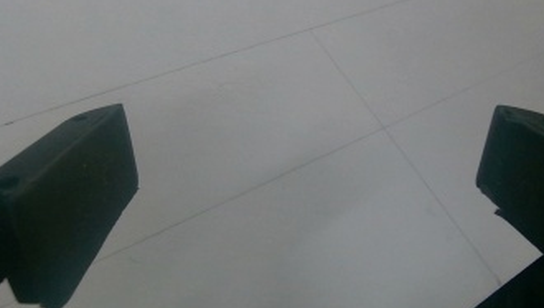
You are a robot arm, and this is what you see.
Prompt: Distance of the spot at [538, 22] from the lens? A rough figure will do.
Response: approximately 29 centimeters

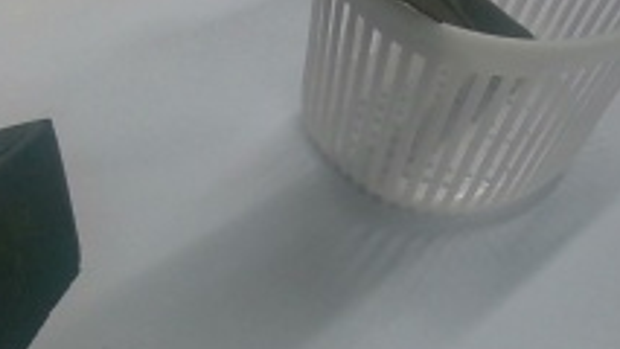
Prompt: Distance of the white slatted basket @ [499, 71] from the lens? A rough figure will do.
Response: approximately 17 centimeters

